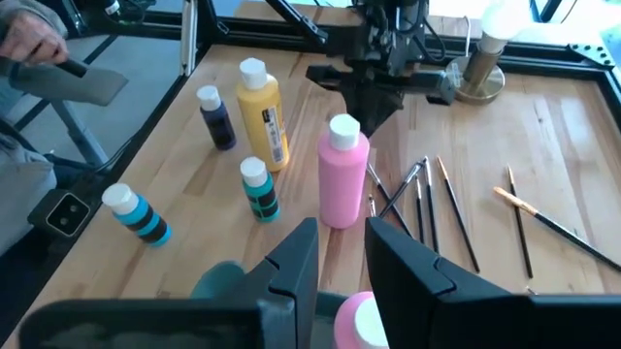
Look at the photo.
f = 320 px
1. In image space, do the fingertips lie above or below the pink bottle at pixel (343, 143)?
Below.
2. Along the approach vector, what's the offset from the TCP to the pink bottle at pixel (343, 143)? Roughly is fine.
About 18 cm.
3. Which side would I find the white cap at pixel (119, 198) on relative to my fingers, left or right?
Left.
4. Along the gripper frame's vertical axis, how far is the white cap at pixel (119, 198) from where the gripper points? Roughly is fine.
8 cm down.
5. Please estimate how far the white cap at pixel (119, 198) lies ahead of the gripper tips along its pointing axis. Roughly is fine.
About 19 cm.
